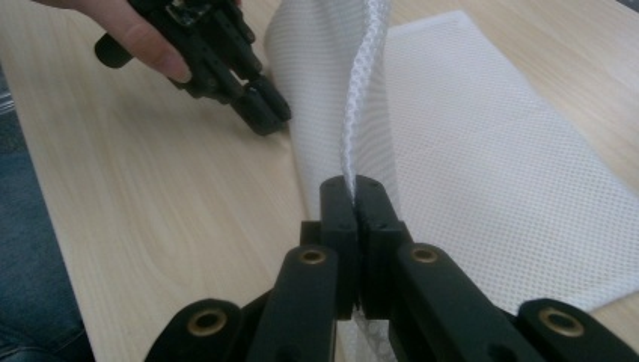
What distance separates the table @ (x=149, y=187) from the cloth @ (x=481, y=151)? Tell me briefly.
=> Estimated: 259 mm.
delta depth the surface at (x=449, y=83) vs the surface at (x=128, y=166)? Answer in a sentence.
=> The surface at (x=449, y=83) sits 44 mm further back.
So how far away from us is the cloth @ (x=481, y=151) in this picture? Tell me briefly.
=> Looks like 263 mm.
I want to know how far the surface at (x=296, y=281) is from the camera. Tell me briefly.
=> Roughly 62 mm.
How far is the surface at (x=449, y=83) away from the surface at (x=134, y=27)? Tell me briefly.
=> About 250 mm.
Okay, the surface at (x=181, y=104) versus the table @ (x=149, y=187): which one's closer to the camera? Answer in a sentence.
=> I'd say the table @ (x=149, y=187).
